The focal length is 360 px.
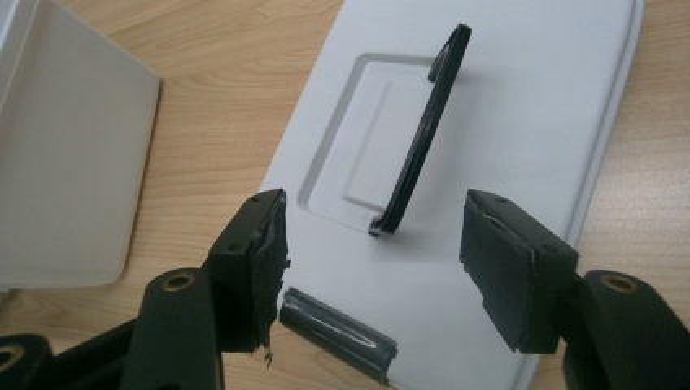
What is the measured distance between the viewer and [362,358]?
0.568ft

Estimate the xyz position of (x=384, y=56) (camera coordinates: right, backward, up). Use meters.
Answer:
(0.026, -0.226, 0.089)

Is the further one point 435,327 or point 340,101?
point 340,101

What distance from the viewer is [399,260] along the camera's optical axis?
182 millimetres

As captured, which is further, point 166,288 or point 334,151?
point 334,151

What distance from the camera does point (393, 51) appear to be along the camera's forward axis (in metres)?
0.22

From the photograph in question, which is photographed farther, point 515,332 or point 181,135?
point 181,135

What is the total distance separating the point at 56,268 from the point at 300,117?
214mm

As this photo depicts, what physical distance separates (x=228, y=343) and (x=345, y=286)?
12.0 cm

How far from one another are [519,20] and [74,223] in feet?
1.11

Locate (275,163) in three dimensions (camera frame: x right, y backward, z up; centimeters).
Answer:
(-4.5, -23.5, 2.1)

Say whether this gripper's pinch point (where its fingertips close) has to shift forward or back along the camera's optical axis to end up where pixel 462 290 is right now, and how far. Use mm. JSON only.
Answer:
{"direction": "forward", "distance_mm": 54}

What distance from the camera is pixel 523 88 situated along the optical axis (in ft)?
0.59

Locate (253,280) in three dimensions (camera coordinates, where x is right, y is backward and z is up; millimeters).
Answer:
(-19, -73, -18)

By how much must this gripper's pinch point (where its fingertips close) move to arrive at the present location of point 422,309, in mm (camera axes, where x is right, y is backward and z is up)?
(29, -59, -49)

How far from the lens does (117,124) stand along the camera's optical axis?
31.3 cm

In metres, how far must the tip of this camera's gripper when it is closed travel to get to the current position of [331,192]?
0.11

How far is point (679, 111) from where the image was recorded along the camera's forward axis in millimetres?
174

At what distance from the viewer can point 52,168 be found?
0.859ft

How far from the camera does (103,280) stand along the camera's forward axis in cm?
29.3

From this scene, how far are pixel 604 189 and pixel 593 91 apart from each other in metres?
0.05

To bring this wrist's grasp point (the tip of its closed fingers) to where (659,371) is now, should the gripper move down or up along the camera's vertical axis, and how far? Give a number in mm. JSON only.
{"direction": "down", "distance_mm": 18}

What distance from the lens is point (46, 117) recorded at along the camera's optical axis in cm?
26.0

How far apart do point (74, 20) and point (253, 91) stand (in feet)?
0.49

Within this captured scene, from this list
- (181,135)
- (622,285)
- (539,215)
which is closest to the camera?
(622,285)

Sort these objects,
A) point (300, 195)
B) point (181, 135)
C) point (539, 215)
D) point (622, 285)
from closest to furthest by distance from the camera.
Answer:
point (622, 285) < point (539, 215) < point (300, 195) < point (181, 135)

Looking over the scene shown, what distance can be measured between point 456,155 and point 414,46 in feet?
0.26
